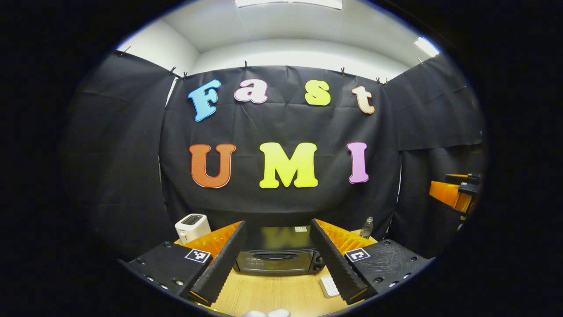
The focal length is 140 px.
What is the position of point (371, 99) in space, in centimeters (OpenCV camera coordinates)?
(77.3, -60.1, 89.5)

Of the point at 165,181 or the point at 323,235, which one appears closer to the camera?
the point at 323,235

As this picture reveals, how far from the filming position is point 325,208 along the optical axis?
2.650 feet

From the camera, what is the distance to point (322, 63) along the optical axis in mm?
882

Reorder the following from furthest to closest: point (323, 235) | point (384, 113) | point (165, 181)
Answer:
1. point (384, 113)
2. point (165, 181)
3. point (323, 235)

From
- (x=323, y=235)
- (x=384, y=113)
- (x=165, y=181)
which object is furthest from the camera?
(x=384, y=113)

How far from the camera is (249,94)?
84.7 centimetres

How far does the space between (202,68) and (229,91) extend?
1.668ft

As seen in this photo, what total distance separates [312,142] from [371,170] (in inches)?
19.24

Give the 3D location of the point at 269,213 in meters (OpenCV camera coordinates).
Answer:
(-0.063, 0.346, 0.777)

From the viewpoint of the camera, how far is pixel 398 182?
0.836 metres

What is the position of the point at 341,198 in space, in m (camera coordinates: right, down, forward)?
(0.401, 0.270, 0.819)

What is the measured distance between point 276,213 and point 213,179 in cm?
44.5

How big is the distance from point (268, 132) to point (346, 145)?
517mm

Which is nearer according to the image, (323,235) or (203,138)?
(323,235)

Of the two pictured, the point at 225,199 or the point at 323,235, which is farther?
the point at 225,199

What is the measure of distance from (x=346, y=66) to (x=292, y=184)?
4.182 ft

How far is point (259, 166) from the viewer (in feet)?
2.721

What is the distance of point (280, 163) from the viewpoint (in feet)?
2.759

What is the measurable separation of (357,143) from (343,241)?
91.0 centimetres

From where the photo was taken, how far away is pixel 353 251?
0.066 metres

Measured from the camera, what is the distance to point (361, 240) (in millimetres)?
83

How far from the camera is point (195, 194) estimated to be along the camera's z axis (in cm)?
76.3
